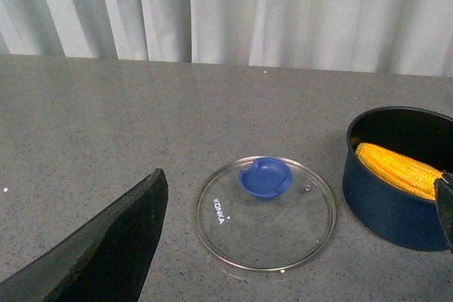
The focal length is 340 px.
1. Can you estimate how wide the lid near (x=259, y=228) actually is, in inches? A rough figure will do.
~6 inches.
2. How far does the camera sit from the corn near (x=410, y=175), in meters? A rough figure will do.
~0.35 meters.
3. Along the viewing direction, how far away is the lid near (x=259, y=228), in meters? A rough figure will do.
~0.38 meters.
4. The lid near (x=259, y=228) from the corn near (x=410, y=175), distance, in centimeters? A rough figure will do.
~17 centimeters.
